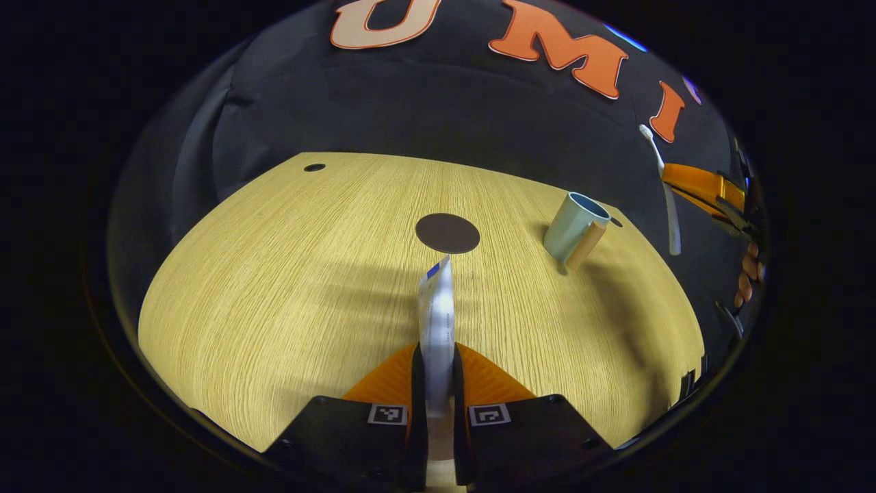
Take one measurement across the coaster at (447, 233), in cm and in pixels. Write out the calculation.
Physical span ≈ 9.5 cm
Opposite edges: (415, 225), (479, 241)
Span in pixels = √((479 - 415)² + (241 - 225)²) = 66 px
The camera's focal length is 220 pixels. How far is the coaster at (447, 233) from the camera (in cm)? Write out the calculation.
Depth = focal length × physical span / span in pixels = 220 × 9.5 / 66 = 31.7 cm
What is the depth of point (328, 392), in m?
0.124
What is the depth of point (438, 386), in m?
0.105
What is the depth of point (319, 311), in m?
0.182
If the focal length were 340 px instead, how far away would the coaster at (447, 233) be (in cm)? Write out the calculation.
Depth = focal length × physical span / span in pixels = 340 × 9.5 / 66 = 48.9 cm
